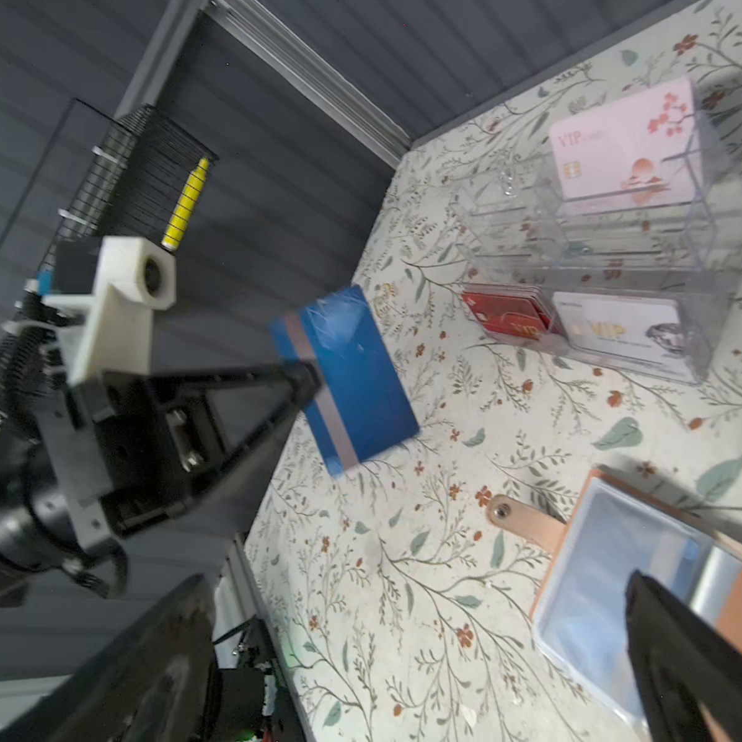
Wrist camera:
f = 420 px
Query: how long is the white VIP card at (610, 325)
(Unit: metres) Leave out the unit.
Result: 0.085
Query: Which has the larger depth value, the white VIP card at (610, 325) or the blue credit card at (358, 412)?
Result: white VIP card
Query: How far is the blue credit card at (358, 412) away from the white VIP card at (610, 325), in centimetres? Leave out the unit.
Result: 17.3
